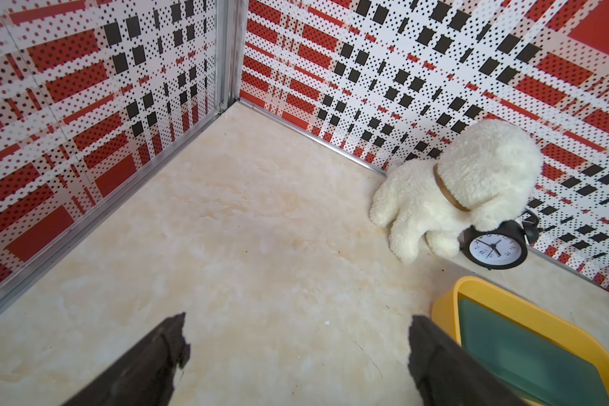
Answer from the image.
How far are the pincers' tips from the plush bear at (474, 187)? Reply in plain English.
Distance is 31.8 centimetres.

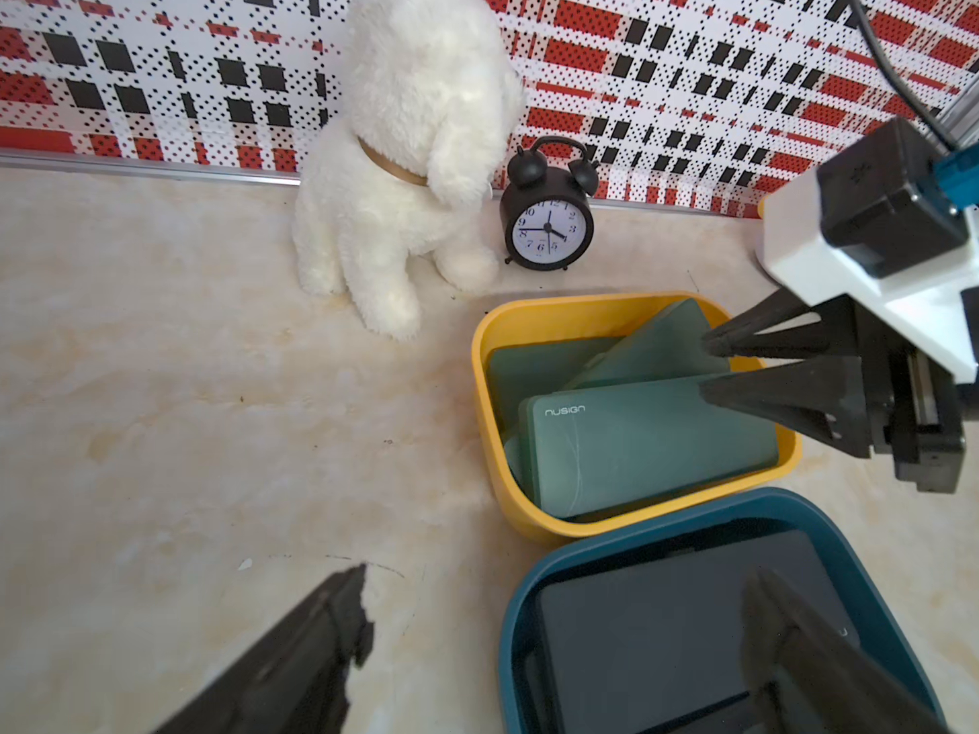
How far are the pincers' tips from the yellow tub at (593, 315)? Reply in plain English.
Distance is 28.9 centimetres.

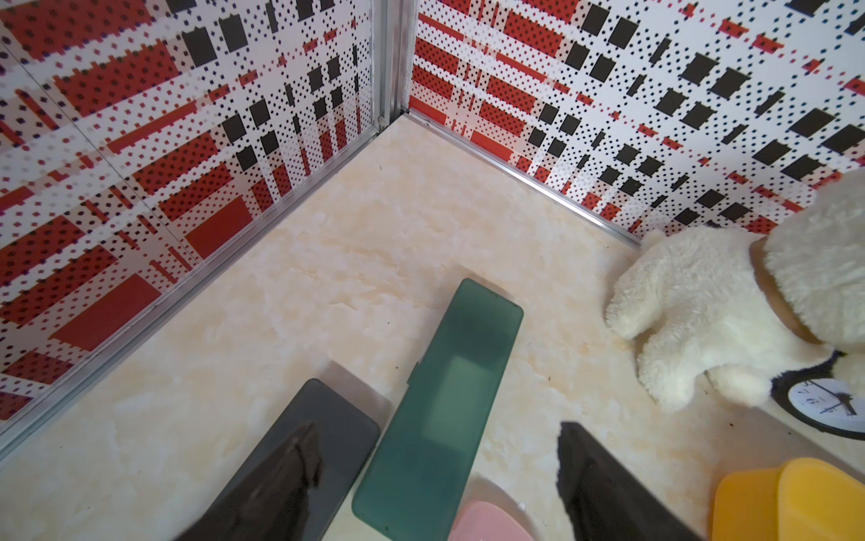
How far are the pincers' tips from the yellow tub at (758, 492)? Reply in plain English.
Distance is 29.4 centimetres.

